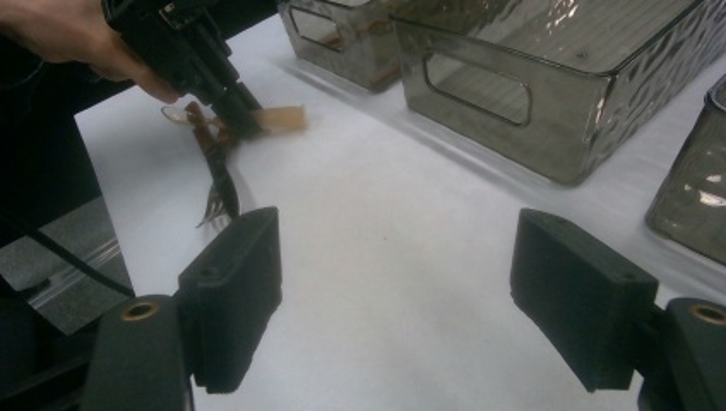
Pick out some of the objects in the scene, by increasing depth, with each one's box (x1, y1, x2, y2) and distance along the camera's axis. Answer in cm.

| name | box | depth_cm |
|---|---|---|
| gray translucent plastic bin | [646, 75, 726, 265] | 16.8 |
| gray translucent plastic bin | [392, 0, 726, 185] | 18.6 |
| metal fork | [185, 101, 240, 228] | 28.2 |
| gray translucent plastic bin | [277, 0, 409, 91] | 30.3 |

